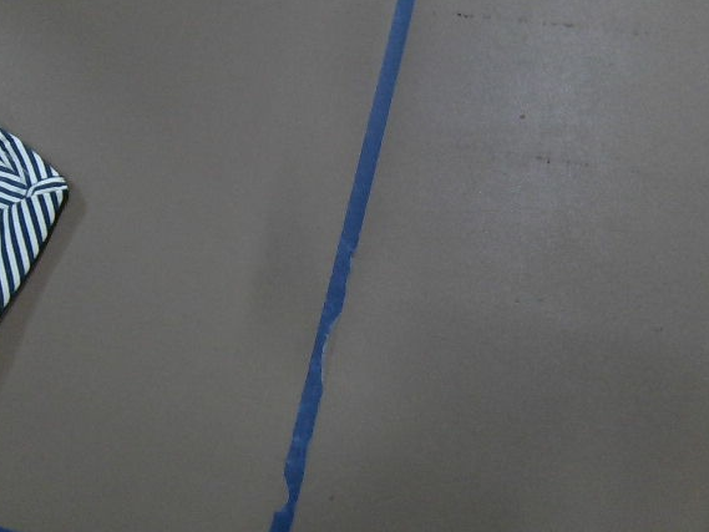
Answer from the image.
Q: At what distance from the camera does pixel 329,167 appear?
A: 316 mm
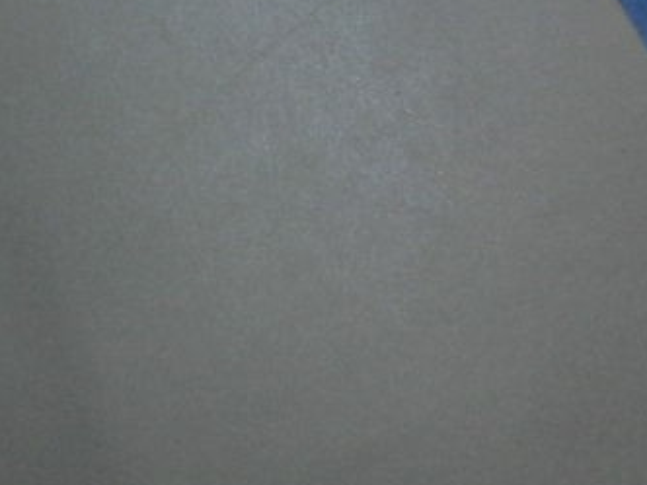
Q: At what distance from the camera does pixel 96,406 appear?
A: 221 mm
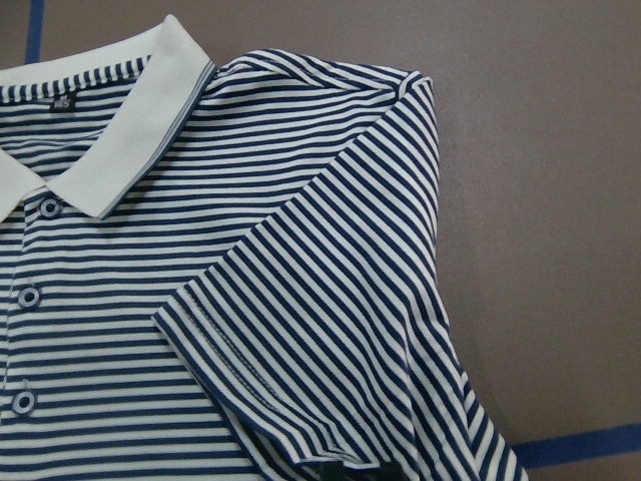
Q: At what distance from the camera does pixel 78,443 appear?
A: 209 mm
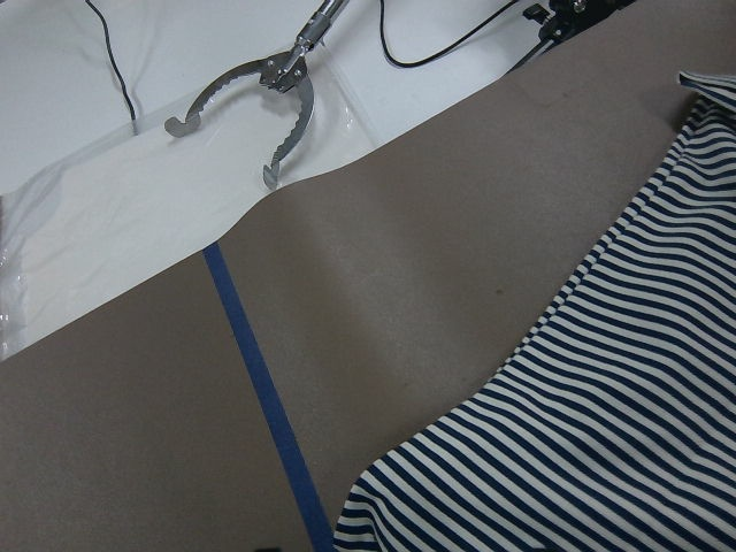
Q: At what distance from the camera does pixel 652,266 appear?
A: 238 mm
